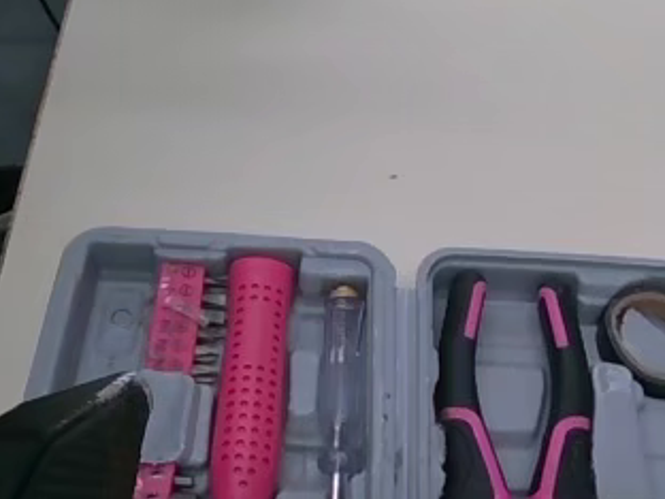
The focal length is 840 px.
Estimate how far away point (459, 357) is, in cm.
28.1
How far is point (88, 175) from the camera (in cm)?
33.8
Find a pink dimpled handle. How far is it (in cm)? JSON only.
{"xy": [250, 414], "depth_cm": 26.4}
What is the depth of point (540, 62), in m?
0.391
